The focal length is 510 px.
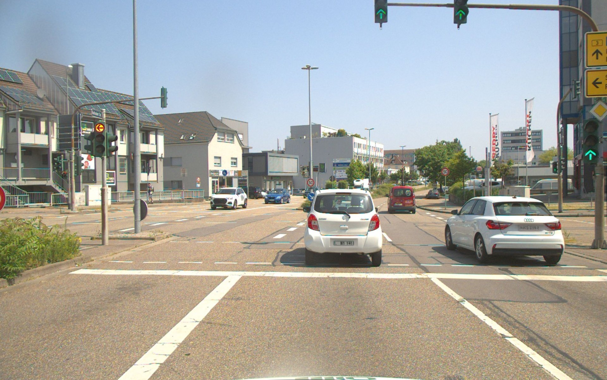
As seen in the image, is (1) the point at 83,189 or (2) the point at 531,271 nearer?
(2) the point at 531,271

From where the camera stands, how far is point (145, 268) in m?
10.0

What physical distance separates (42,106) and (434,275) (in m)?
44.2

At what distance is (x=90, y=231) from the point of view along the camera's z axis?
18.1 meters

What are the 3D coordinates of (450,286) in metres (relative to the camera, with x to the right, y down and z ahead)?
(2.30, 1.53, 8.27)

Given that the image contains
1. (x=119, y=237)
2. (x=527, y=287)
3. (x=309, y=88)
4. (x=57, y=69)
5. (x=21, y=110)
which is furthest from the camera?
(x=57, y=69)

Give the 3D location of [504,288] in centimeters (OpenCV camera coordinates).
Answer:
(312, 154, 812)

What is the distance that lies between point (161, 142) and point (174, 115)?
59.8 ft

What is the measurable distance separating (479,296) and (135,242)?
396 inches

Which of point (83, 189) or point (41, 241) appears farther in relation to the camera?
point (83, 189)

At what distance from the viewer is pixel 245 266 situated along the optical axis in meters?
10.3

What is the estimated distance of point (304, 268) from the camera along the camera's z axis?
33.1 feet

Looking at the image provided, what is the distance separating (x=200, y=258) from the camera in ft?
37.4

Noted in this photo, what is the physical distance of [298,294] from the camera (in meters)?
7.68

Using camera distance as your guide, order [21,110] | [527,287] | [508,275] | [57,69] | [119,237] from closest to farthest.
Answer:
1. [527,287]
2. [508,275]
3. [119,237]
4. [21,110]
5. [57,69]

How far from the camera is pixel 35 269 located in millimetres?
9192

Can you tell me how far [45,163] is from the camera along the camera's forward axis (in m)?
46.3

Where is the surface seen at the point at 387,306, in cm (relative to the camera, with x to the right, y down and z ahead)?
(106, 153, 685)

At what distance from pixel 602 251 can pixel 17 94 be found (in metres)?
46.2

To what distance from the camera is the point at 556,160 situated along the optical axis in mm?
30341

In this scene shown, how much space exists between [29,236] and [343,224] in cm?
562

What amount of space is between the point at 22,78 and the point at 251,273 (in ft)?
157

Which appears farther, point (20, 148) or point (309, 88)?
point (20, 148)
